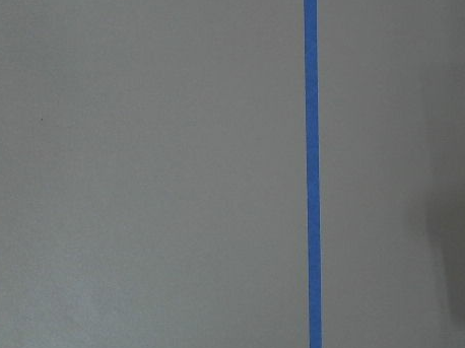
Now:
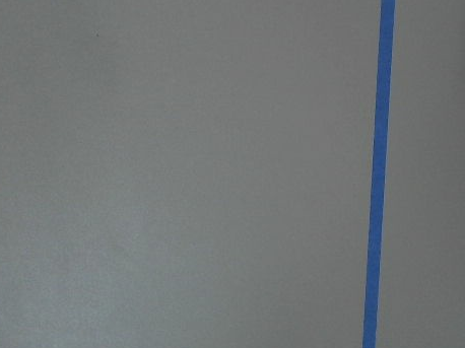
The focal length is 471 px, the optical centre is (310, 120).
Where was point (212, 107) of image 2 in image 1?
[154, 179]
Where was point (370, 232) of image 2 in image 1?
[309, 287]
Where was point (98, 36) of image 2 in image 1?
[43, 119]
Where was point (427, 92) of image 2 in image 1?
[353, 154]
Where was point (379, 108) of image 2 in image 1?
[310, 170]
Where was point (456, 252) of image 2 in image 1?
[391, 299]
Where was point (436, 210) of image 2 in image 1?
[369, 262]
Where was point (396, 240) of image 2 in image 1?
[334, 293]
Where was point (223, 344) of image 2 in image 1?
out of view
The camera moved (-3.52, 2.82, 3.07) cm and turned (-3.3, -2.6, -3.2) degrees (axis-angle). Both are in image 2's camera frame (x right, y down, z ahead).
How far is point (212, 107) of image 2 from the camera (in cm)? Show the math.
Same point in image 1: (154, 179)
Lens distortion: small
With the camera's turn undone = (154, 179) rotated by (3.3, 2.6, 3.2) degrees = (176, 143)
Parallax in x = 176 - 212 = -36 px
Pixels from centre = 176 - 310 = -134 px
Depth = (focal length · move right - pixels from centre · move ahead) / parallax = (471 · (-3.52) - (-134) · 3.07) / (-36) = (-1657.92 - (-411.38)) / (-36) = -1246.54 / (-36) = 34.6 cm
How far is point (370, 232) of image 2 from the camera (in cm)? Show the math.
Same point in image 1: (309, 287)
Lens distortion: small
With the camera's turn undone = (309, 287) rotated by (3.3, 2.6, 3.2) degrees = (322, 257)
Parallax in x = 322 - 370 = -48 px
Pixels from centre = 322 - 310 = 12 px
Depth = (focal length · move right - pixels from centre · move ahead) / parallax = (471 · (-3.52) - 12 · 3.07) / (-48) = (-1657.92 - 36.84) / (-48) = -1694.76 / (-48) = 35.3 cm
